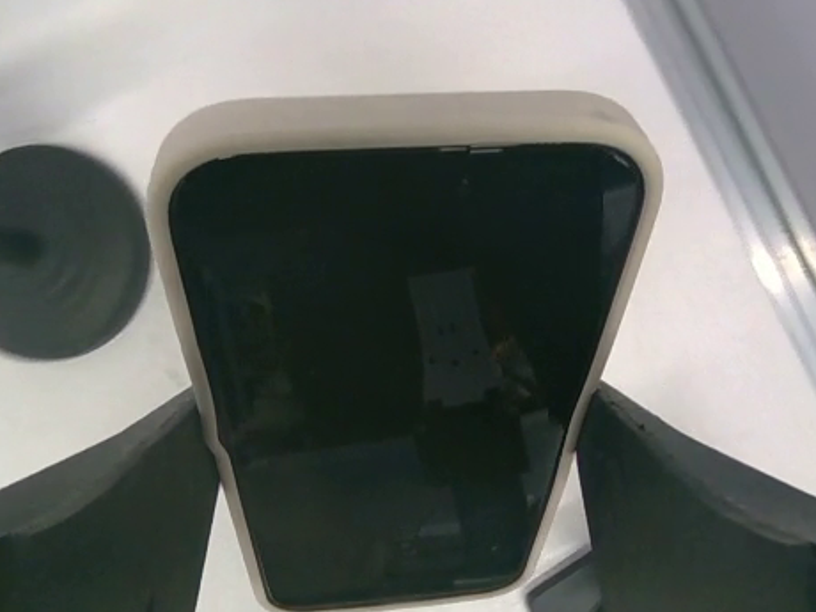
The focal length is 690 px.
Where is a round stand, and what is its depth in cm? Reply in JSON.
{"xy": [57, 307], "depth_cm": 35.2}
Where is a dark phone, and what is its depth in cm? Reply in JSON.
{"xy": [400, 307], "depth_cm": 11.5}
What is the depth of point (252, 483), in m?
0.14
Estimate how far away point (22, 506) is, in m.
0.08
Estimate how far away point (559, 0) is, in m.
0.36
